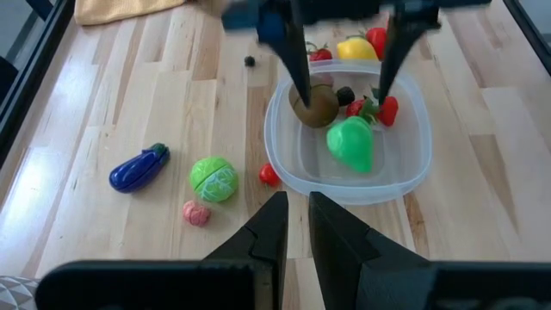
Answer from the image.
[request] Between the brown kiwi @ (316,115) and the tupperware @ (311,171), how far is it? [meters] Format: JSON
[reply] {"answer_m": 0.066}
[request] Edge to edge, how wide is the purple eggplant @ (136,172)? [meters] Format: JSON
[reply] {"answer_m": 0.032}
